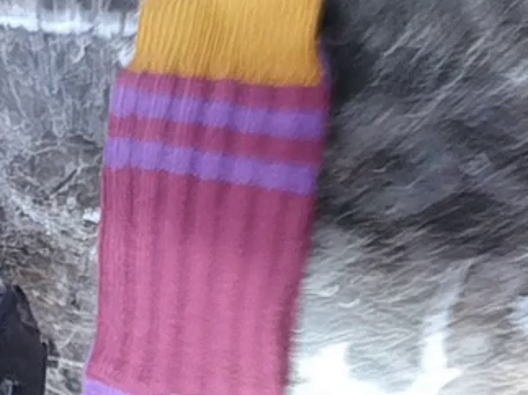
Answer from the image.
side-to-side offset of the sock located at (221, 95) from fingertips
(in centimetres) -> 2.8 cm left
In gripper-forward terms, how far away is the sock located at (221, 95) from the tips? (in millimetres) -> 125 mm
